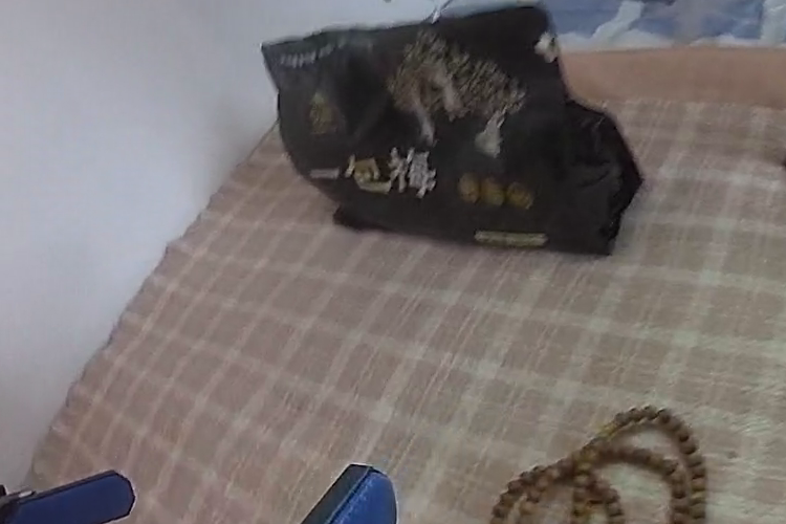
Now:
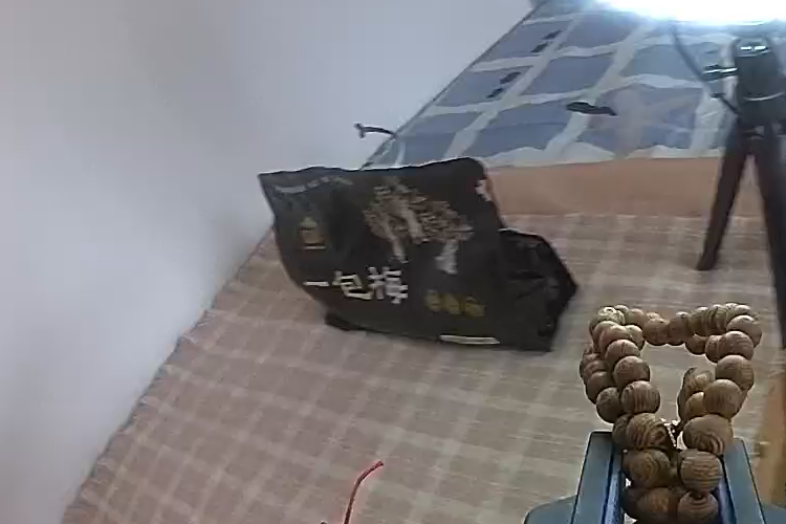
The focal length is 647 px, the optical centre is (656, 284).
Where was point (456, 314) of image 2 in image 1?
[497, 206]
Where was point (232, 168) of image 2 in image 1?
[231, 57]
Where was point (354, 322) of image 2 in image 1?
[368, 220]
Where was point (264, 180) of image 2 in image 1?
[268, 52]
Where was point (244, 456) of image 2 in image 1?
[234, 380]
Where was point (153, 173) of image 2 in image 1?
[144, 59]
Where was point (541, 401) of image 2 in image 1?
[601, 315]
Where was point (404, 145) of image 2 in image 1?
hidden
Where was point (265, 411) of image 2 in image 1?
[259, 326]
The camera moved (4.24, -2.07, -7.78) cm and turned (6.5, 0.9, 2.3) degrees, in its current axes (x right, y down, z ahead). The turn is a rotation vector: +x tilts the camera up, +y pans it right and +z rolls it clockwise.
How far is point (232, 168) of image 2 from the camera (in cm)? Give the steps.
Same point in image 1: (231, 57)
Lens distortion: too large to triangulate
Depth ≈ 60.3 cm
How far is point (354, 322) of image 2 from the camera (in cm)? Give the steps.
Same point in image 1: (368, 220)
Lens distortion: too large to triangulate
Depth ≈ 49.7 cm
